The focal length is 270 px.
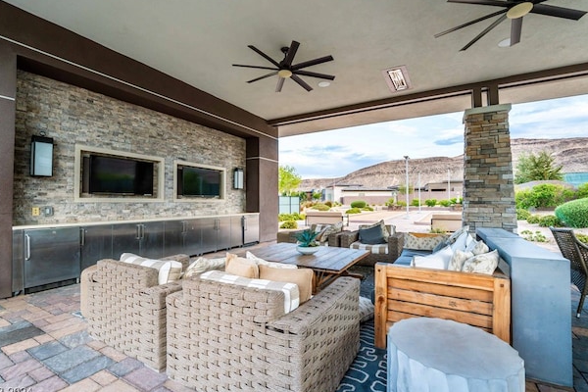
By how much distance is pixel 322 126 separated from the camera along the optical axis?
8.82m

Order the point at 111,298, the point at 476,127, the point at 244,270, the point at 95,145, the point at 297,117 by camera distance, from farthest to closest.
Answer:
1. the point at 297,117
2. the point at 476,127
3. the point at 95,145
4. the point at 111,298
5. the point at 244,270

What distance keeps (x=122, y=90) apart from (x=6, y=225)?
257 centimetres

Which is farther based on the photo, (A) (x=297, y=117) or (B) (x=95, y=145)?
(A) (x=297, y=117)

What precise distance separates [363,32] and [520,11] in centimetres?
179

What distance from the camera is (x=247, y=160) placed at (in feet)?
27.1

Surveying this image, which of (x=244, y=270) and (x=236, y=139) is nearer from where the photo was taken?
(x=244, y=270)

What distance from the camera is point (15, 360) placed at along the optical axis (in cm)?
207

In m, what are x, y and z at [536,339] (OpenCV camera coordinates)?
(1.68, 0.99, 1.91)

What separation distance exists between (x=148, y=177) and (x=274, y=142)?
414cm

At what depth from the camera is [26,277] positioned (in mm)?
3514

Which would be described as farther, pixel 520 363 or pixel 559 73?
pixel 559 73

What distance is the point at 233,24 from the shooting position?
372 cm

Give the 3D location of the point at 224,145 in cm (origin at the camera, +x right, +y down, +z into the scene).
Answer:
(-193, -140, 759)

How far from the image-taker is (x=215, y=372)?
65.0 inches

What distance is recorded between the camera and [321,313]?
1.59 meters

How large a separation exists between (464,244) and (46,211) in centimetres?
557

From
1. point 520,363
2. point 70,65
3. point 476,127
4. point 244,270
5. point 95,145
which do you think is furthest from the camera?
point 476,127

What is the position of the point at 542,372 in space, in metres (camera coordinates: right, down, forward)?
(1.69, 1.21, 1.89)

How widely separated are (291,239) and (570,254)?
4.29 meters

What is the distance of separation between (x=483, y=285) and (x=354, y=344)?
41.1 inches

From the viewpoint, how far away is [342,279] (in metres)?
2.19

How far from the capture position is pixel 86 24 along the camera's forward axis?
3.71 m
